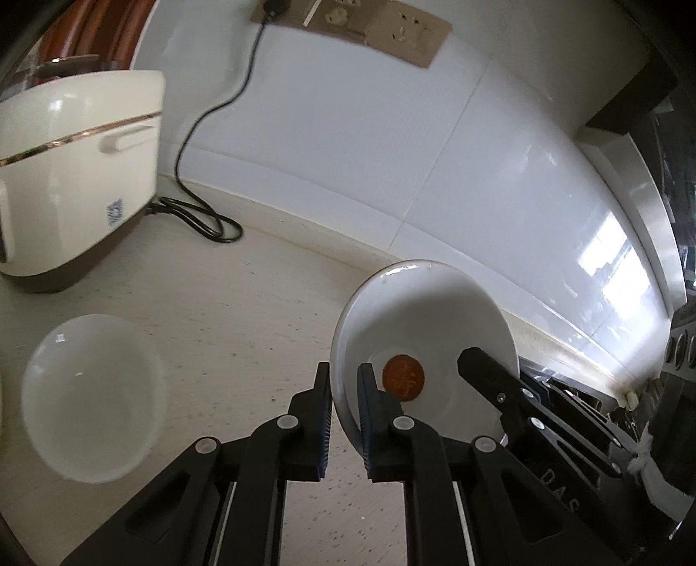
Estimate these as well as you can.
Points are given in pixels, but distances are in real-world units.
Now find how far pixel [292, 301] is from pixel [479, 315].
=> 22.0 cm
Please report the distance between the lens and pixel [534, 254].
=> 40.0 cm
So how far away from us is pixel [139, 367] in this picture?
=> 16.9 cm
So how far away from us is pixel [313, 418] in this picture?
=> 8.2 cm
